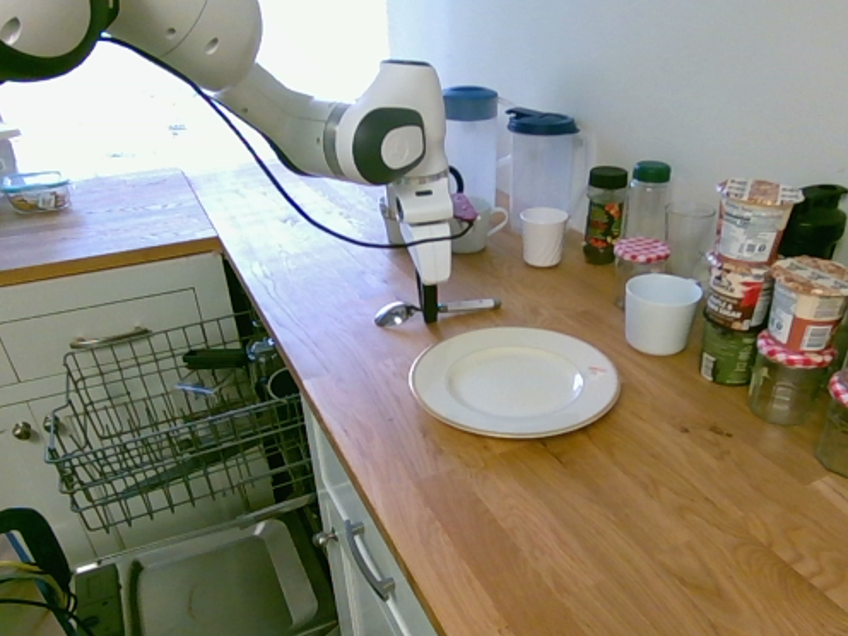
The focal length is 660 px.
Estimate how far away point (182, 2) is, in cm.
51.7
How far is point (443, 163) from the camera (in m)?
0.849
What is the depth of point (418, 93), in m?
0.778
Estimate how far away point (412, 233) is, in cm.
82.4
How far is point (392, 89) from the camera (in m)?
0.759
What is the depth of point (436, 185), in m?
0.846
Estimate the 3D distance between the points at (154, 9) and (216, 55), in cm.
5.8
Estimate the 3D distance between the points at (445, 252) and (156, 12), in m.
0.402
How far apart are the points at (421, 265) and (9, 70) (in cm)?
47.9
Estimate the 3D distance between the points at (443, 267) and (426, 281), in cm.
2.9
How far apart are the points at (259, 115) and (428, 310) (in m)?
0.334
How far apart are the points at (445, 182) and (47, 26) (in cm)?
50.2
